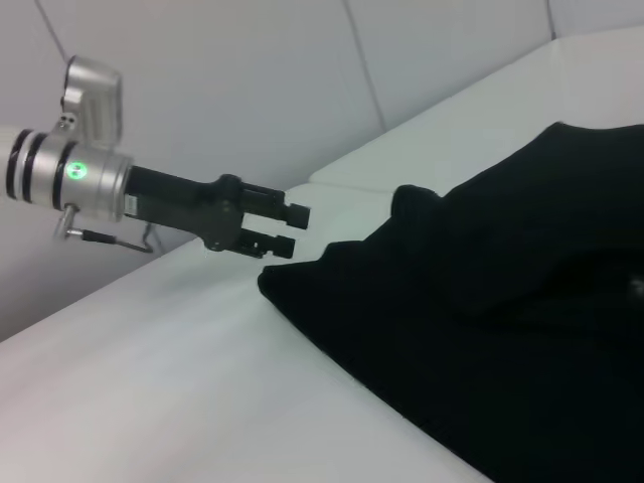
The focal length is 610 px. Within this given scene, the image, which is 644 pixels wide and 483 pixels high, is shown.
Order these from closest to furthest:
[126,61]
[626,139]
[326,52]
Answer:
[626,139] < [126,61] < [326,52]

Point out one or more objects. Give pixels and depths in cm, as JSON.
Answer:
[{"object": "light wall", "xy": [253, 82], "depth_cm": 85.5}]

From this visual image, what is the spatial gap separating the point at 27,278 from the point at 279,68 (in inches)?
17.10

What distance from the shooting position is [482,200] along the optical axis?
58.3cm

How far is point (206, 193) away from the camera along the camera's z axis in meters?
0.510

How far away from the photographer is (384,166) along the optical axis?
2.634 ft

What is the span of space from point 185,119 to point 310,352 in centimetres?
48.1

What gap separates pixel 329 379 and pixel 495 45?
0.819m

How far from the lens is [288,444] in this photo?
0.364 m

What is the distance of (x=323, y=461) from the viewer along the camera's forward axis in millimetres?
340

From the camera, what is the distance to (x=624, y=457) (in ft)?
0.899

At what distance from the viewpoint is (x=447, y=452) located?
0.315 meters

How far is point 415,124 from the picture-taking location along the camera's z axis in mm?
942

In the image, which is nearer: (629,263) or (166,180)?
(629,263)

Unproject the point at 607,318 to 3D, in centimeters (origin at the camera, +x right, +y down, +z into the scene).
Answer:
(16.5, 4.5, 36.5)

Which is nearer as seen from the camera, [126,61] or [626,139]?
[626,139]

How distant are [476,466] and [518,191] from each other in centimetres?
33.7

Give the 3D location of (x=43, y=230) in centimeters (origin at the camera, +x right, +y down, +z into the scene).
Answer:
(-35.4, -1.5, 76.7)
